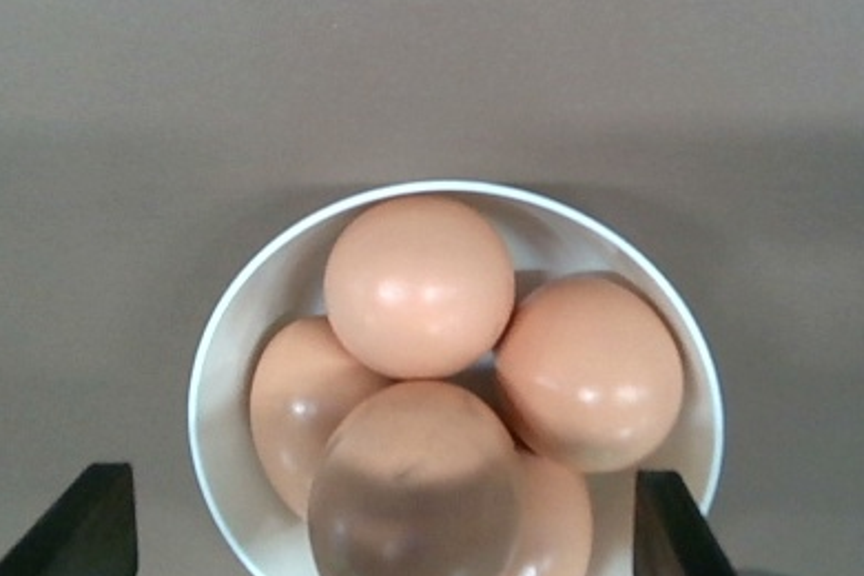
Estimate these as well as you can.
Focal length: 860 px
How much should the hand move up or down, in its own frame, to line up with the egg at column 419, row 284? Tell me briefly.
Move the gripper 36 millimeters up.
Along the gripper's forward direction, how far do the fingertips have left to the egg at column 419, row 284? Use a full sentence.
Along where the gripper points, the separation between its tips and the egg at column 419, row 284 is 17 millimeters.
